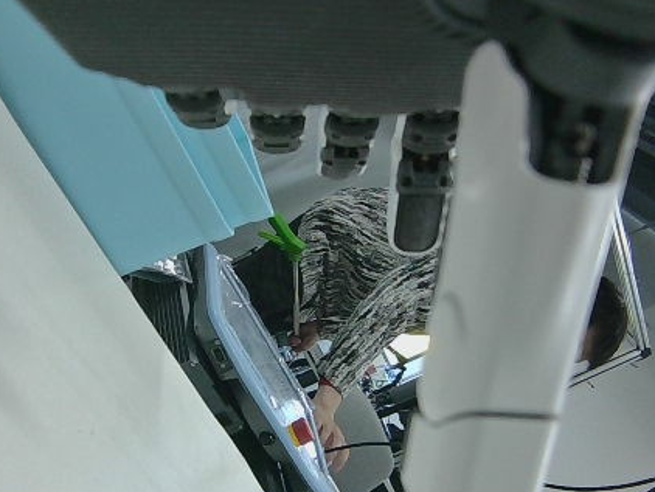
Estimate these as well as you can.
The surface at (196, 154) — depth? Roughly is fine. Say it as you would aloud.
Forty-nine centimetres
What is the distance between the camera and the surface at (207, 70)? Roughly is fine. Say it as you would aloud.
Nine centimetres
How far does the camera sit from the surface at (599, 134)? Roughly is fine. Say it as you would aloud.
Seven centimetres
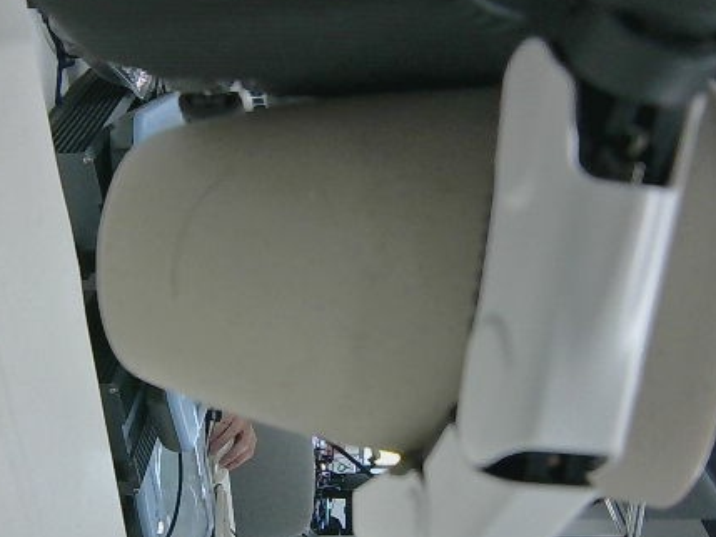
The surface at (109, 45) — depth? Roughly is fine. Say it as you would aloud.
Nine centimetres
What is the distance between the camera and the surface at (553, 422)? Roughly is fine. Say it as you would aloud.
Eight centimetres
How far does the camera sit from the surface at (389, 417)? Roughly is fine. Say it as you would aloud.
Eleven centimetres
